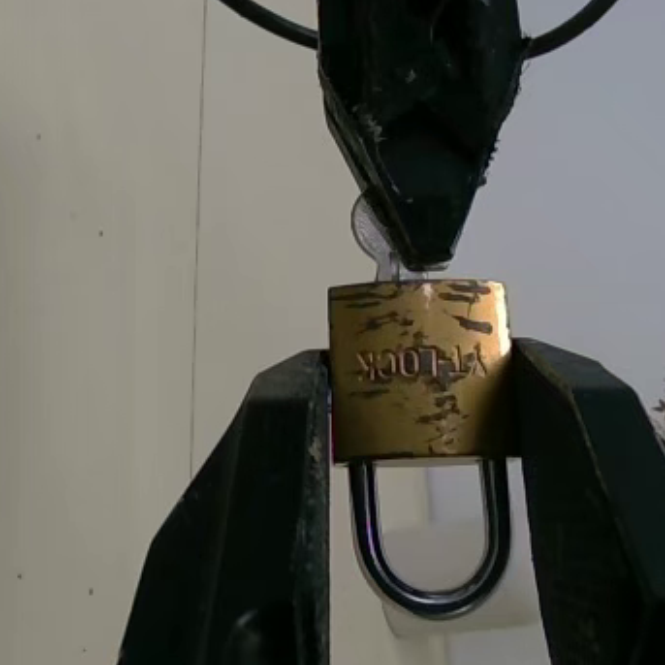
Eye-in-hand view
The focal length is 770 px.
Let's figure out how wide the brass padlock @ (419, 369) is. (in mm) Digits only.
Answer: 23
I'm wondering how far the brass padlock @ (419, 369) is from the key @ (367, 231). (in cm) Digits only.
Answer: 2.3
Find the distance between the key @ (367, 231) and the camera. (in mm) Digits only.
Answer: 107
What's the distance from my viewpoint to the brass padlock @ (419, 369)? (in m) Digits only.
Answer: 0.095
